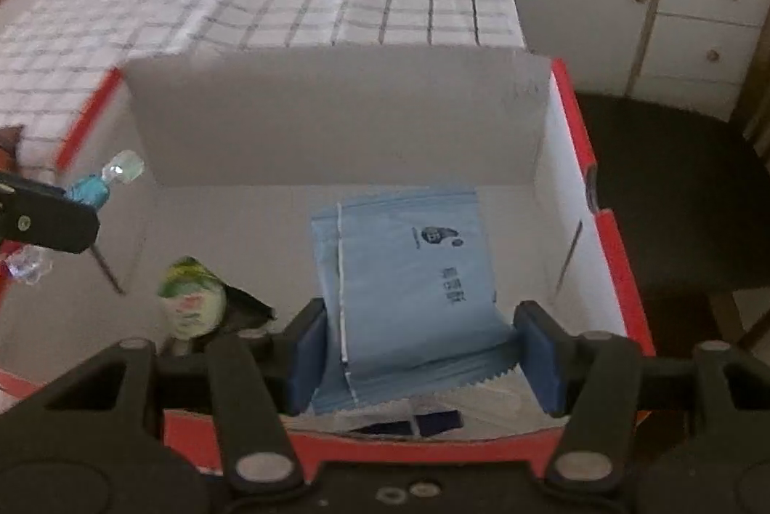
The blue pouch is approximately 4 cm in width.
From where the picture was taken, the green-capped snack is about 25 cm away.
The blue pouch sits 14 cm from the camera.
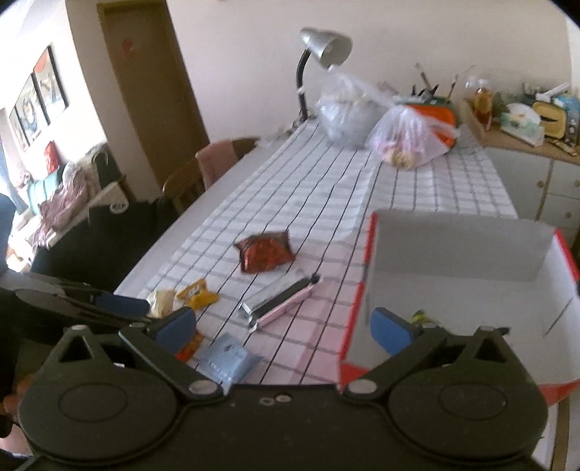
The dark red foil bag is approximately 8 cm in width.
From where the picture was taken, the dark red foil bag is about 42 cm away.
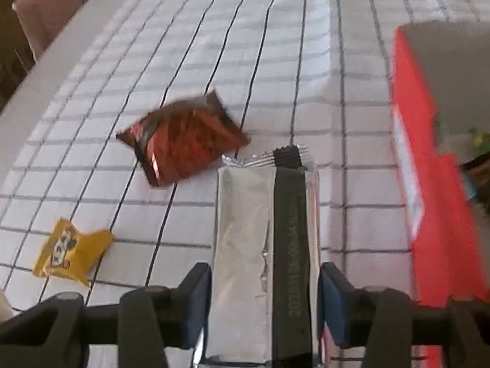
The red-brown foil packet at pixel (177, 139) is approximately 8 cm in width.
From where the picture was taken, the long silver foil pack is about 11 cm away.
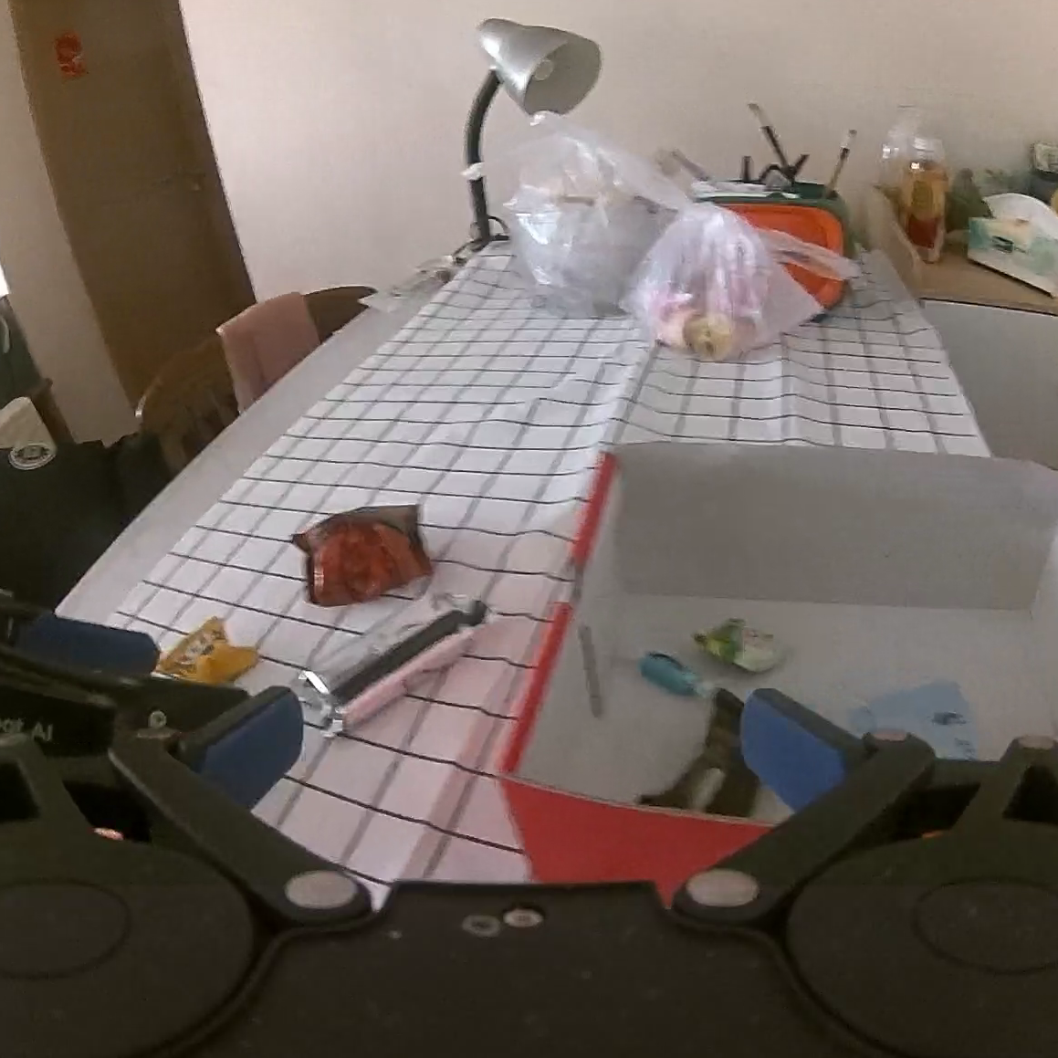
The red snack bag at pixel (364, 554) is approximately 8 cm in width.
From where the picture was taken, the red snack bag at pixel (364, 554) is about 44 cm away.
